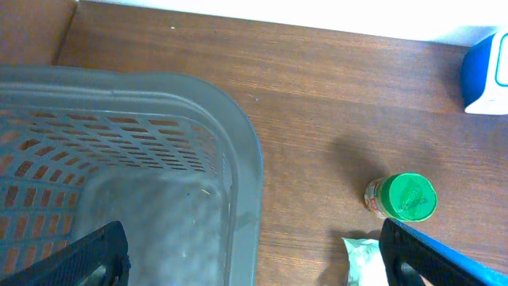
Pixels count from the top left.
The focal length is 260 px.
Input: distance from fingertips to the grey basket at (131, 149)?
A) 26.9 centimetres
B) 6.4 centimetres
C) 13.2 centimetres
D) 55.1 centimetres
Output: A
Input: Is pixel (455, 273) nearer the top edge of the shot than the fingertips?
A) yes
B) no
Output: B
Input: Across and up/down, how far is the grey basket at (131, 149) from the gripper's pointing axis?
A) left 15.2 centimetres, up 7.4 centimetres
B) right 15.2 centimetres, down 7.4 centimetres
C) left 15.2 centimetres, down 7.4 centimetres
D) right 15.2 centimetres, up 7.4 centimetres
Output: C
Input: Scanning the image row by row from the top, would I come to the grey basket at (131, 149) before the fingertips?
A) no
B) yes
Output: B
